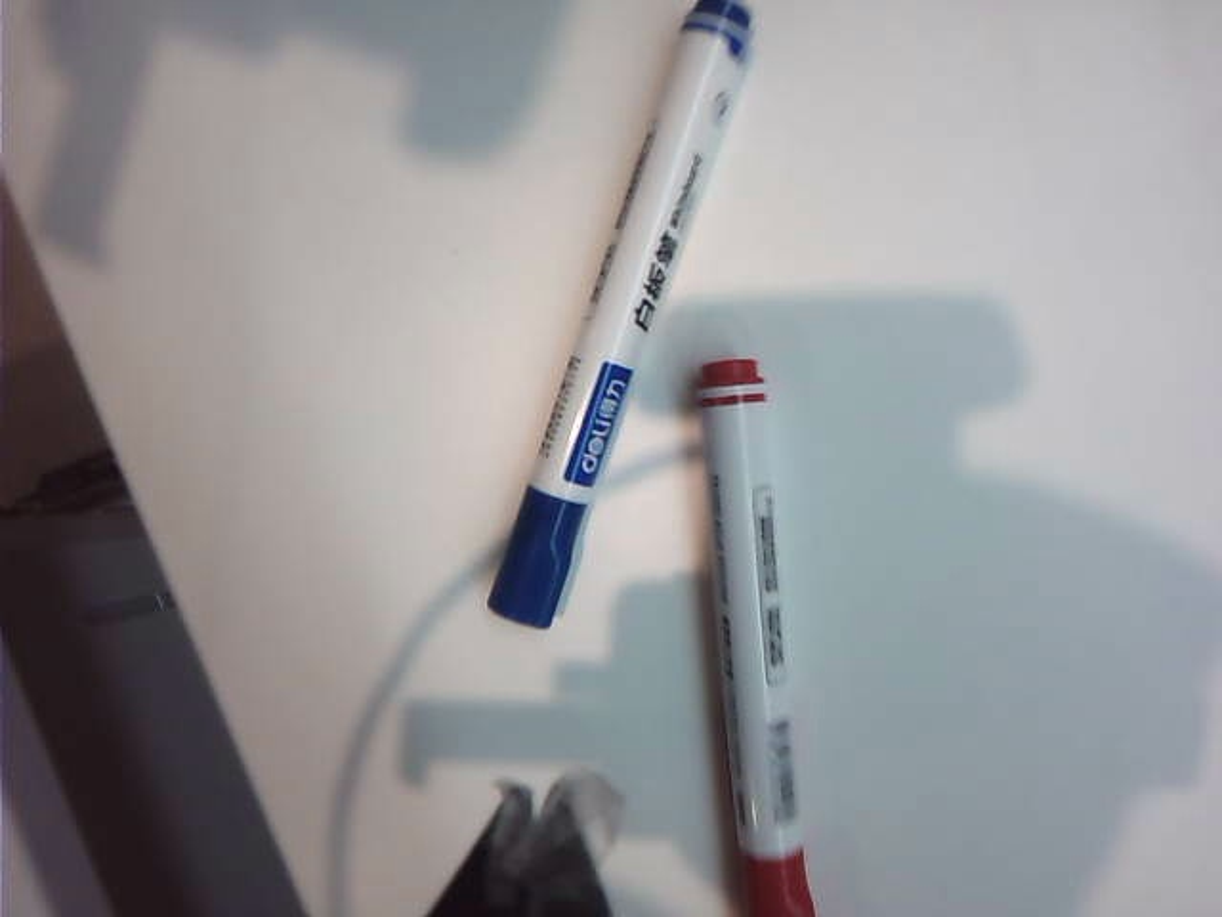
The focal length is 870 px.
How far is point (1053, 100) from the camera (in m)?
0.189
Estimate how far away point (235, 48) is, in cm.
20.8
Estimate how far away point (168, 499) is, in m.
0.222
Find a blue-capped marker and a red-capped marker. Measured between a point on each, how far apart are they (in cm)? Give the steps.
Blue-capped marker: at (715, 39), depth: about 18.1 cm
Red-capped marker: at (732, 396), depth: about 18.9 cm
Gap across the image: about 7.4 cm
Depth gap = 18.9 - 18.1 = 0.8 cm
Straight-line distance = sqrt(gap across the image^2 + depth gap^2) = sqrt(7.4^2 + 0.8^2) = 7.4 cm
